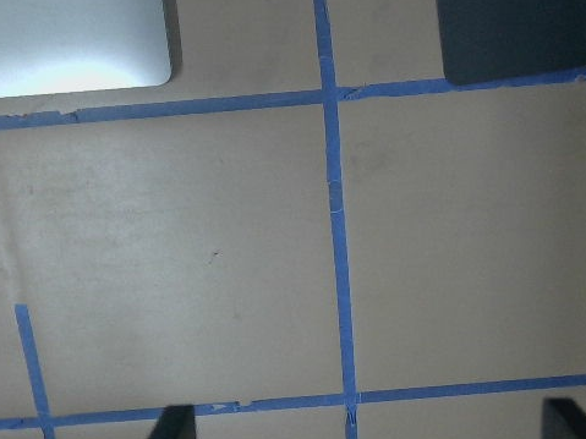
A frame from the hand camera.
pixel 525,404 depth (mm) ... 456
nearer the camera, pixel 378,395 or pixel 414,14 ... pixel 414,14
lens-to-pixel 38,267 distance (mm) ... 440
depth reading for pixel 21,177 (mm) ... 422
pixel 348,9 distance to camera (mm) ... 384
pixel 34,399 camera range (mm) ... 468
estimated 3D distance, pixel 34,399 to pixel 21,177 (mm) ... 180
